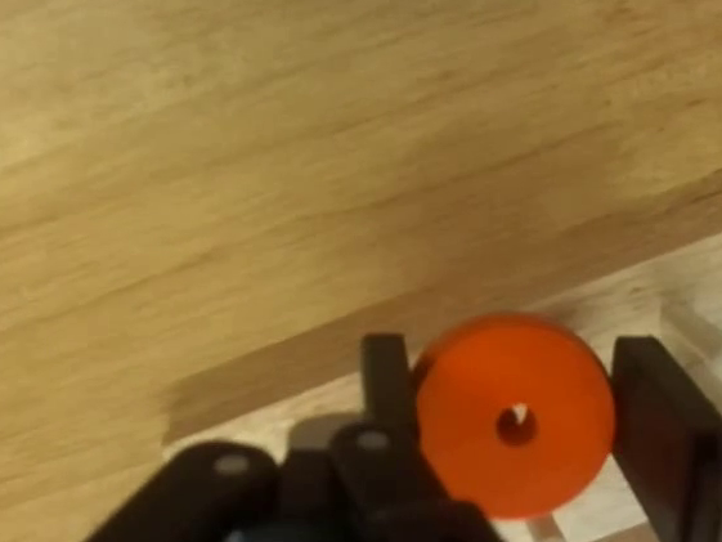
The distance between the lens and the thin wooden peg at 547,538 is 18 centimetres.
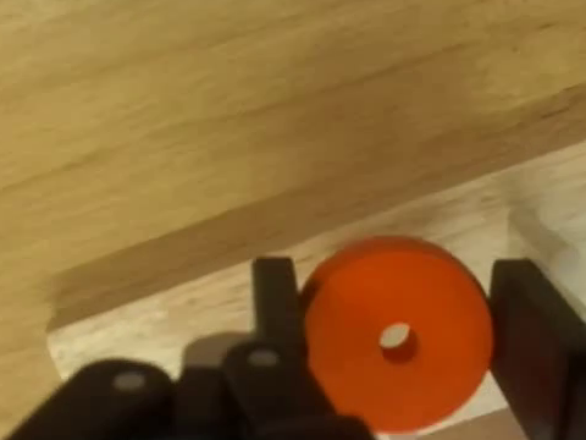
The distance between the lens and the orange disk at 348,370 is 16 centimetres.
